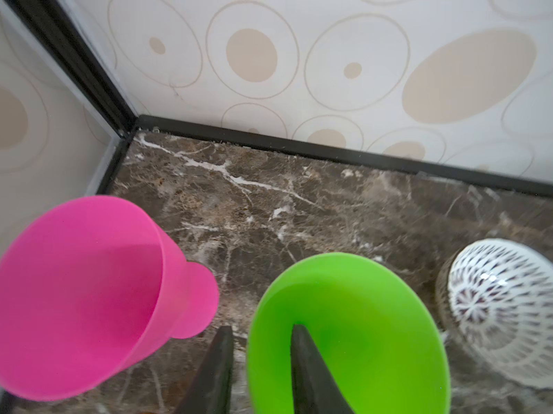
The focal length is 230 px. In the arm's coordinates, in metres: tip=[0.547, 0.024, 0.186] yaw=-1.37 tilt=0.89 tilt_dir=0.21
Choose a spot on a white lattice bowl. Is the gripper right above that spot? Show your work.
White lattice bowl: at (513, 312)
Spot straight below the gripper: (261, 325)
Gap right in the image ≈ 0.252 m
Gap up in the image ≈ 0.012 m
Image right, in the arm's axes = (cos(yaw), sin(yaw)) = (cos(-1.37), sin(-1.37)) = (0.199, -0.980)
Image up, in the arm's axes = (-sin(yaw), cos(yaw)) = (0.980, 0.199)
Move = gap right × image right + gap up × image up = 0.252 × (0.199, -0.980) + 0.012 × (0.980, 0.199) = (0.062, -0.245) m
Target = tip + move = (0.547, 0.024) + (0.062, -0.245) = (0.609, -0.221) m
Distance to move = √(0.062² + (-0.245)²) = 0.253 m
Lined up (within 0.02 m)? 0.253 ≥ 0.02, so no
